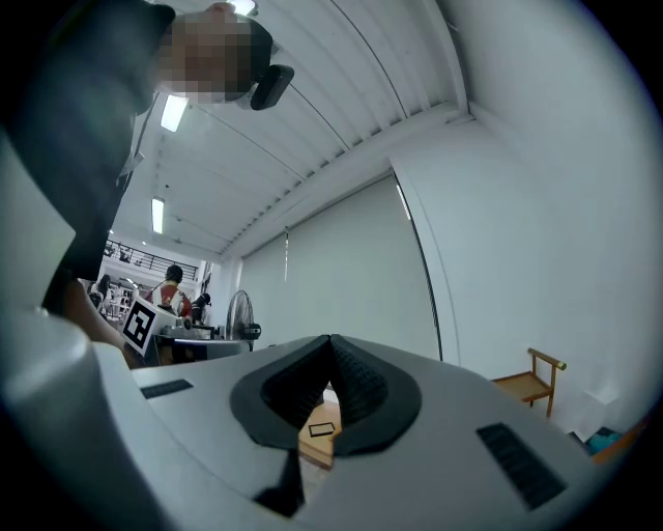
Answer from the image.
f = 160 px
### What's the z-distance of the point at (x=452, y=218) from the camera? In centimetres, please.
approximately 85.1cm

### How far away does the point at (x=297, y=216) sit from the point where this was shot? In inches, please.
approximately 77.9in

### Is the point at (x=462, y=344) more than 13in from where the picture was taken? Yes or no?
yes

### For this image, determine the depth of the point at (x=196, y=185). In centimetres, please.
approximately 157.9cm

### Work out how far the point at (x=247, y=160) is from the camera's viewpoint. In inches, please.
approximately 56.8in

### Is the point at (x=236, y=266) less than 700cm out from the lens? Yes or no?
yes

